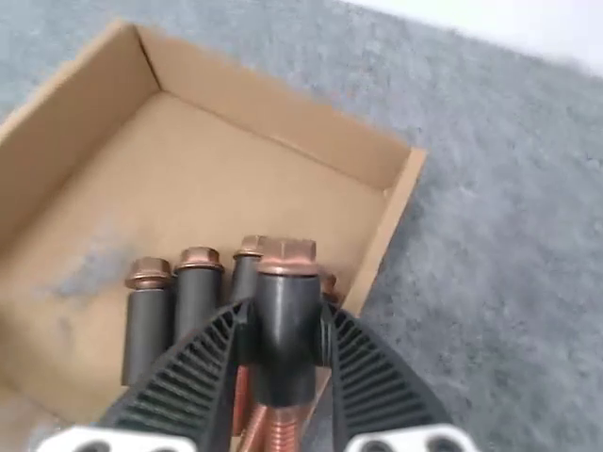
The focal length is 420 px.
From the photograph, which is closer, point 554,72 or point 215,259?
point 215,259

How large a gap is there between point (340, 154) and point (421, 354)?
10.2 centimetres

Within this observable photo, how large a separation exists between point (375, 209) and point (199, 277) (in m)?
0.094

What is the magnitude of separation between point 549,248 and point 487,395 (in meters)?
0.077

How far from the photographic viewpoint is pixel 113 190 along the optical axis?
21.9cm

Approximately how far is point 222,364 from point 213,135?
0.543ft

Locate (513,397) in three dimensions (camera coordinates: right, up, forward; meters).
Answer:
(0.083, -0.071, 0.175)

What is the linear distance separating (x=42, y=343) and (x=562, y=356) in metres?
0.226

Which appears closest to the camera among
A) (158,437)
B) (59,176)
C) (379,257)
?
(158,437)

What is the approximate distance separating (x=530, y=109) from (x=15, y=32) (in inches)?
11.85

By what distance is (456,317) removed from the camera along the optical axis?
18.7cm

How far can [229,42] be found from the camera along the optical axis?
0.855 feet

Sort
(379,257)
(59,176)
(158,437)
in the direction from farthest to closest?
(59,176)
(379,257)
(158,437)

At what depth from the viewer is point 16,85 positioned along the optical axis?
0.763ft

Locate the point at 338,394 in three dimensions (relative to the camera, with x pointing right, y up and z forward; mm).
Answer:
(6, -35, 89)

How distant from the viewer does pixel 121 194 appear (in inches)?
8.58

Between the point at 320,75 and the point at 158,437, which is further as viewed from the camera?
the point at 320,75

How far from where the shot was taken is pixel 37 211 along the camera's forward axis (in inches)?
8.30

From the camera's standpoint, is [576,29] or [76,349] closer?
[76,349]

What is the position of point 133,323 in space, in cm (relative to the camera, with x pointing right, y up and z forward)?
(-7.2, -3.9, 17.3)

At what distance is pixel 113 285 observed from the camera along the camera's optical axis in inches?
7.84

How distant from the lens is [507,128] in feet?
0.759

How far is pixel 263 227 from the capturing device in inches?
8.33
